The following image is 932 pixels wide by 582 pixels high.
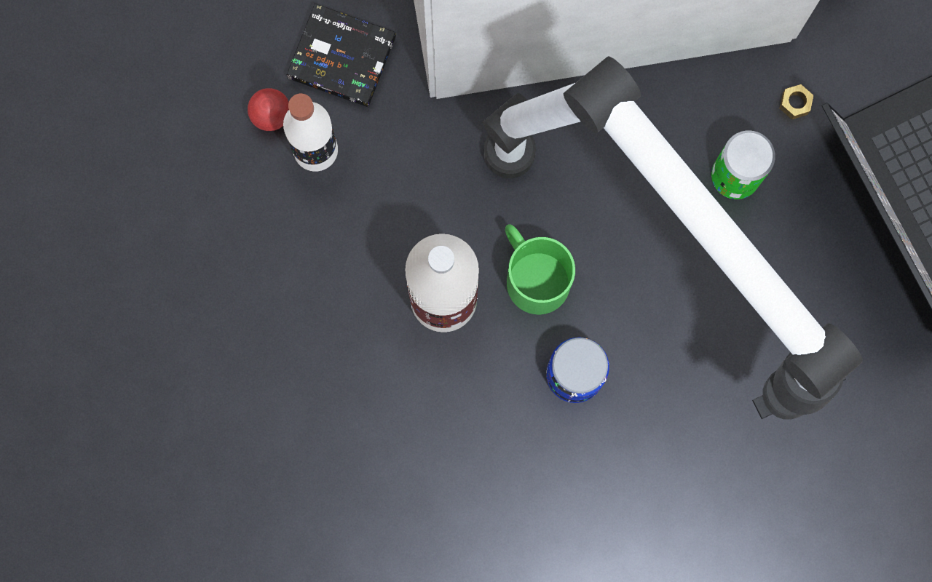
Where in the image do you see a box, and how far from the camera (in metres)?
(341, 55), 2.454 metres

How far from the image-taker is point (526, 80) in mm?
2450

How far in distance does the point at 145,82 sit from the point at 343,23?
10.93 inches

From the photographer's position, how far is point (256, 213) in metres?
2.442

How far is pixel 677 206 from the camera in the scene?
181.7 centimetres

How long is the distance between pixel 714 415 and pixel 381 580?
1.587ft

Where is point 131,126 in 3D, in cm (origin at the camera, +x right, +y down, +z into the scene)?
(-44.9, -22.1, 246.1)

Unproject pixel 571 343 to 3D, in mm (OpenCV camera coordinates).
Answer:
(132, 65, 2306)

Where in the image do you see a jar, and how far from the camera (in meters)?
(577, 369), 2.300 meters

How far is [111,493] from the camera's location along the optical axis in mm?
2384

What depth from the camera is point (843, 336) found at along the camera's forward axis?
5.988 feet

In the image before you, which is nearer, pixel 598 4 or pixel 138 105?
pixel 598 4

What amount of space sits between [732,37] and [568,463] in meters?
0.600

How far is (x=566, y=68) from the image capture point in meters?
2.426

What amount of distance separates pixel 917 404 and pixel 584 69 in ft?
2.045

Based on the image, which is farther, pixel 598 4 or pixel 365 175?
pixel 365 175

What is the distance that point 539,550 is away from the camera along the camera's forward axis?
7.790 feet

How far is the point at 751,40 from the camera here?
2440mm

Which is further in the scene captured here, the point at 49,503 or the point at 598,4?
the point at 49,503
